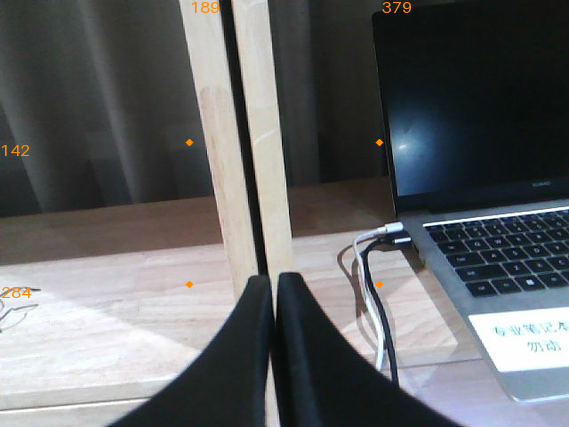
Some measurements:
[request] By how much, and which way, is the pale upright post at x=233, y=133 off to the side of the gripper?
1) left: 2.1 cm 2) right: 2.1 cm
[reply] 1)
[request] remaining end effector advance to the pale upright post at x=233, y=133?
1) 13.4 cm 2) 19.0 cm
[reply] 1)
